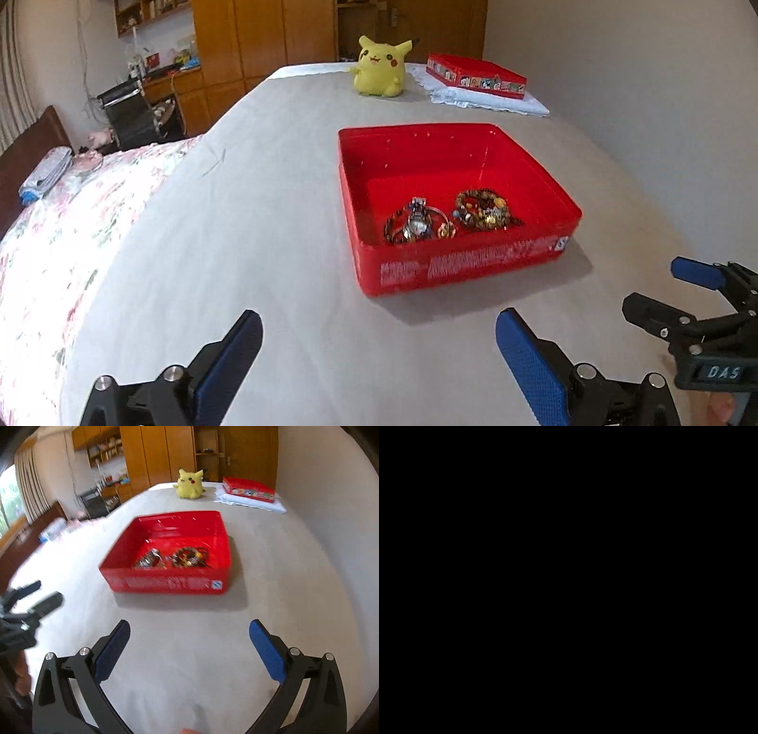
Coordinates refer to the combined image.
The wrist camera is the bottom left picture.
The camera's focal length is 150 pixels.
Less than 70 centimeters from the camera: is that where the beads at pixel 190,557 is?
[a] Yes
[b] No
a
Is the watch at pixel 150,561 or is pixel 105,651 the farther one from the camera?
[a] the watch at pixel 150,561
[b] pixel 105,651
a
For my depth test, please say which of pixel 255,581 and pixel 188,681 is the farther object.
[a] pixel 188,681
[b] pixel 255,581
b
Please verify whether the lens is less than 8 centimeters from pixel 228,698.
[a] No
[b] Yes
a
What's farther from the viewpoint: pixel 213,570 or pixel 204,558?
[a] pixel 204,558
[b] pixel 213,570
a
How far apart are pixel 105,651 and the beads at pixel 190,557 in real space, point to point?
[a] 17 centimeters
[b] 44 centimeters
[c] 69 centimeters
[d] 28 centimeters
d
